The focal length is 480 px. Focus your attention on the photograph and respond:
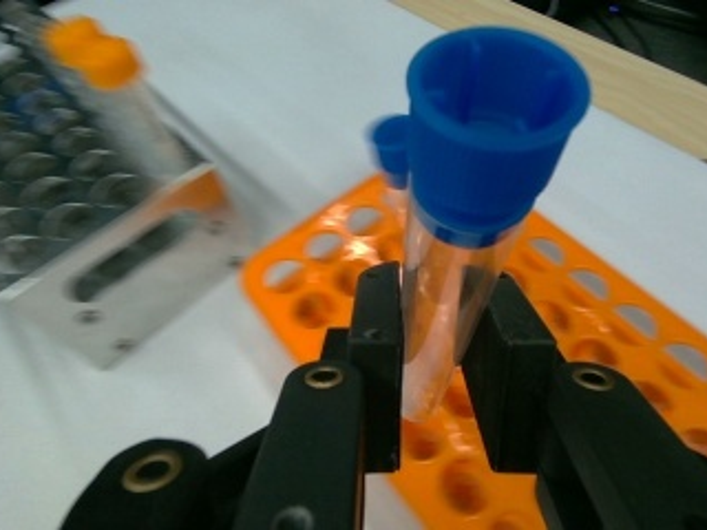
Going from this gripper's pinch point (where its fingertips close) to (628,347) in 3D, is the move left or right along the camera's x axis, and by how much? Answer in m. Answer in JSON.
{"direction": "right", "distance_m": 0.088}

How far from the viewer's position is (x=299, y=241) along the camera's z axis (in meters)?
0.223

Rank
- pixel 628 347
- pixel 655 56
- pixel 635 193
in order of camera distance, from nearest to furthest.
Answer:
pixel 628 347 < pixel 635 193 < pixel 655 56

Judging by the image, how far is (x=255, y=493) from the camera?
0.050 metres

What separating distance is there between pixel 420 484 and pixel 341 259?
0.098 metres

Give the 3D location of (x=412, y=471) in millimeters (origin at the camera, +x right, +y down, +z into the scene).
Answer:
(20, 71, 163)

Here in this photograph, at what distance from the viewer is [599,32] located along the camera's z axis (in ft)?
4.696

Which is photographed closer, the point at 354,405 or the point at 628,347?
the point at 354,405

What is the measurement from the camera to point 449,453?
0.164 m

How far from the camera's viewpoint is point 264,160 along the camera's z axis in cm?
32.7

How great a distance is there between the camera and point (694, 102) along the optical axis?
0.332 meters

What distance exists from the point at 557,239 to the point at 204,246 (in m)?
0.172

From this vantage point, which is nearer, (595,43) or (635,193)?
(635,193)

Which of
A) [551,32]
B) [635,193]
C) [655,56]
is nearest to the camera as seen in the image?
[635,193]

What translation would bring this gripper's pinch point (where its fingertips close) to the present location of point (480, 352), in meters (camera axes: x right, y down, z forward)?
(0.007, 0.009, -0.029)

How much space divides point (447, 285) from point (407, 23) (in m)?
0.390

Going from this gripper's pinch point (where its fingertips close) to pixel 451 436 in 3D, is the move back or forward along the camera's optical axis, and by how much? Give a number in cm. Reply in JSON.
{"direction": "forward", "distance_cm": 5.5}

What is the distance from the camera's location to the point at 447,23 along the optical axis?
423 millimetres

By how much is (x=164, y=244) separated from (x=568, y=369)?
0.686 ft

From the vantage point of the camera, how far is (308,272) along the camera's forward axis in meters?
0.213

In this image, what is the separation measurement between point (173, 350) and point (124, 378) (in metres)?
0.027

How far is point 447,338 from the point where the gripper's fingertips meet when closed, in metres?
0.034

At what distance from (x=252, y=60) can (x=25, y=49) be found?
0.502 feet

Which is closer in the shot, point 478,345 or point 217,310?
point 478,345

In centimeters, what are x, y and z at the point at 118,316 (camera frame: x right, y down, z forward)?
(-11.4, 2.5, 24.0)

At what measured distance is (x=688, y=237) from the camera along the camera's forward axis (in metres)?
0.249

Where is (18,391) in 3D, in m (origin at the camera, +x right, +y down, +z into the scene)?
(-0.172, 0.066, 0.257)
